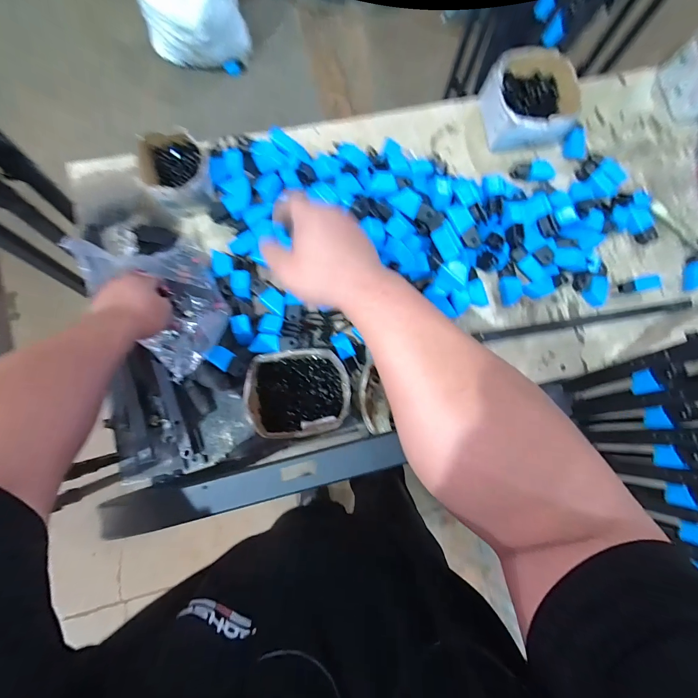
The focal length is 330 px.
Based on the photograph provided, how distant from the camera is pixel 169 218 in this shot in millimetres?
664

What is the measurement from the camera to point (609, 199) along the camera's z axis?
2.261 ft

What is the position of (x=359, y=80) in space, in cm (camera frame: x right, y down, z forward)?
(5.6, -138.2, 170.2)

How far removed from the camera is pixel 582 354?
2.076 ft

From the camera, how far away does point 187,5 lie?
1.39 m

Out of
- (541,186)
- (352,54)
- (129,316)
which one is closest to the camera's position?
(129,316)

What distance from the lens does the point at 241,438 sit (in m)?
0.59

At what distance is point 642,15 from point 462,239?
119.6 centimetres

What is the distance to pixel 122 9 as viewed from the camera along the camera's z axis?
57.35 inches

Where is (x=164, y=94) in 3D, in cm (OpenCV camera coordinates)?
(-88.9, -122.2, 160.2)

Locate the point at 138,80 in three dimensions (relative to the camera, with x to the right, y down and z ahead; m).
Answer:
(-0.991, -1.265, 1.570)

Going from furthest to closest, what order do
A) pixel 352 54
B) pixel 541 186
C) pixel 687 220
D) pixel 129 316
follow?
pixel 352 54, pixel 687 220, pixel 541 186, pixel 129 316

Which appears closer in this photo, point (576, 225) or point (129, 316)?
point (129, 316)

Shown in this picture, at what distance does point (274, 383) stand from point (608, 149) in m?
0.90

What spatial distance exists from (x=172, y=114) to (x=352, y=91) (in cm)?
91.6

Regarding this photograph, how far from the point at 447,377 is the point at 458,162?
65.3cm

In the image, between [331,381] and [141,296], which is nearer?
[141,296]

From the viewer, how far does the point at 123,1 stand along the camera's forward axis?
4.703ft

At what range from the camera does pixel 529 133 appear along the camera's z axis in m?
0.64

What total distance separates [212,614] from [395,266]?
55.1 centimetres

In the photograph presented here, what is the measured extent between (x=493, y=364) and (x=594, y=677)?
173mm

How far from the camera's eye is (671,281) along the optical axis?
671 millimetres

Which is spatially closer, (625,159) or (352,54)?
(625,159)
